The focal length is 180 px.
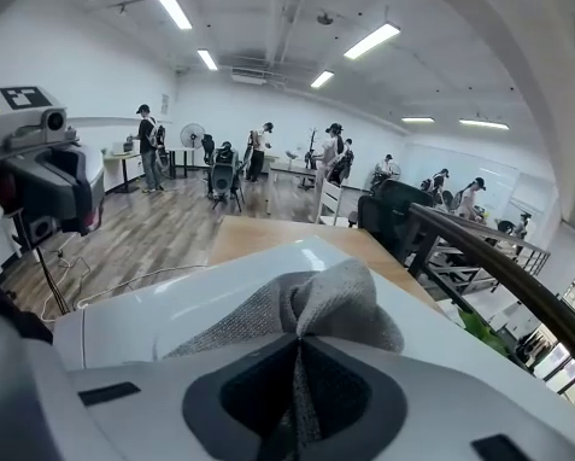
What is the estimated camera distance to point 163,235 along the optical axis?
2.02 metres

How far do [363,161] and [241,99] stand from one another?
4.14m

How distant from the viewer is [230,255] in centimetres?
63.4

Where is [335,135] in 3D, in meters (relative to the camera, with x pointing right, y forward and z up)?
(0.693, 2.518, 1.419)

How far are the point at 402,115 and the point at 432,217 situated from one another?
6.31 metres

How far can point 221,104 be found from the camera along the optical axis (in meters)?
4.72

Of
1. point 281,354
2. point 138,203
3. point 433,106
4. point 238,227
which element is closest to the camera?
point 281,354

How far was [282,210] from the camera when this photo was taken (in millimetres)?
3383

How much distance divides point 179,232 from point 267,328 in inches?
96.66

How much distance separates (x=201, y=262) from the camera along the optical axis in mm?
1739

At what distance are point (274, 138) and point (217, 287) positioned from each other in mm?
5754

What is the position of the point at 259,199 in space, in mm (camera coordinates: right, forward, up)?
(-569, 3729, 631)

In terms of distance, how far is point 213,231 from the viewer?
91.94 inches

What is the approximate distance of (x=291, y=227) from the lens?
0.91 metres

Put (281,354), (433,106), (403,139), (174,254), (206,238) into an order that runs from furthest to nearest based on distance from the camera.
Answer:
1. (403,139)
2. (433,106)
3. (206,238)
4. (174,254)
5. (281,354)

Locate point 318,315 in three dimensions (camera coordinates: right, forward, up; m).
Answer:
(0.019, 0.107, -0.054)

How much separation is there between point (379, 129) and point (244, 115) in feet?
13.64

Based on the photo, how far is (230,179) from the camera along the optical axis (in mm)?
2719

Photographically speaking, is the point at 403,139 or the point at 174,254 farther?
the point at 403,139

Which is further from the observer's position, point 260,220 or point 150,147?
point 150,147

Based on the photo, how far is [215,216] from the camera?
2701 millimetres

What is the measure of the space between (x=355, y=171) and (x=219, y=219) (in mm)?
4622

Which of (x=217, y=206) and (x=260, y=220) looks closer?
(x=260, y=220)
